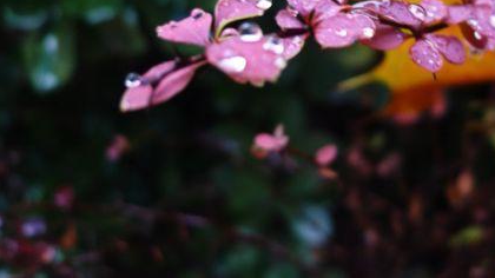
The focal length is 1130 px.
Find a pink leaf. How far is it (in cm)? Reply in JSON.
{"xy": [246, 60], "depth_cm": 25.2}
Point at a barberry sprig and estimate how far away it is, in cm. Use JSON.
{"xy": [354, 28], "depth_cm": 26.8}
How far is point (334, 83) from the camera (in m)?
0.472
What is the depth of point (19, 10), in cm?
41.3
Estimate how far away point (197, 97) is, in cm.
51.2
